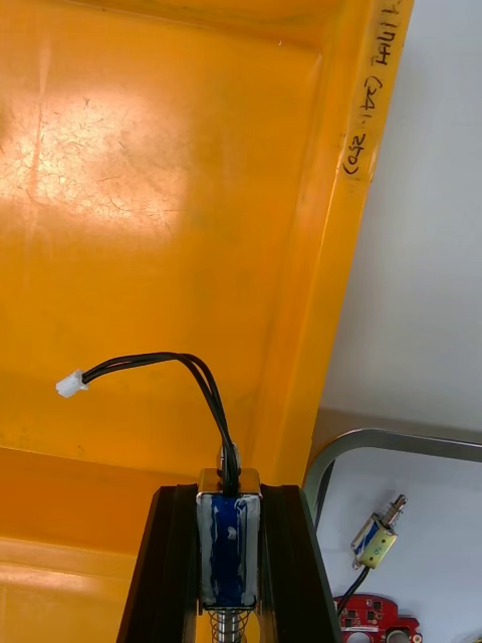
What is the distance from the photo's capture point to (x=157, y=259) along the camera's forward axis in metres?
0.235

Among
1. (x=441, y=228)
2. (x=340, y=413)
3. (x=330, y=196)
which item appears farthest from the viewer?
(x=340, y=413)

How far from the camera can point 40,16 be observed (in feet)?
0.684

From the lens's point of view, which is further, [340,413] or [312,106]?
[340,413]

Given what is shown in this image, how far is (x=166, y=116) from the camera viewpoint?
21.9 cm

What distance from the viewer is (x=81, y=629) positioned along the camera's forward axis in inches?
11.37

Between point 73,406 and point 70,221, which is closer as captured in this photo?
point 70,221

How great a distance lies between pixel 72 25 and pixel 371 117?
6.64 inches

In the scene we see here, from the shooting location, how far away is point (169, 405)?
0.833ft

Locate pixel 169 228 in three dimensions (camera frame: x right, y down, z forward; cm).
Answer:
(-3.7, -4.9, 23.1)

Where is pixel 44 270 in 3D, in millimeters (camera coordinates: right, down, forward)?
(-112, -25, 236)

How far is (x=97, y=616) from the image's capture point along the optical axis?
28.7 centimetres

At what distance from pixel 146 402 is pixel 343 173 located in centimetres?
17.8

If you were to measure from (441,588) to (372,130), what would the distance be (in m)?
0.315

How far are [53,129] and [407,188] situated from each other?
20.6cm

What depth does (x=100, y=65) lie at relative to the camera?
0.701ft

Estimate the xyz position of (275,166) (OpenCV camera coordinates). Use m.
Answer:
(0.025, -0.083, 0.225)

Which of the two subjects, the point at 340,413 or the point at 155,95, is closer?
the point at 155,95

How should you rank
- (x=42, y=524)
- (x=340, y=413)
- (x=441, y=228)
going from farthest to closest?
(x=340, y=413), (x=441, y=228), (x=42, y=524)

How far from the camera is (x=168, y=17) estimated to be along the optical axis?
20.9cm

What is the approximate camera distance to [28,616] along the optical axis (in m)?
0.286

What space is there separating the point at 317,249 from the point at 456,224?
0.392 feet

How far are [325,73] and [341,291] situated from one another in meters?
0.125
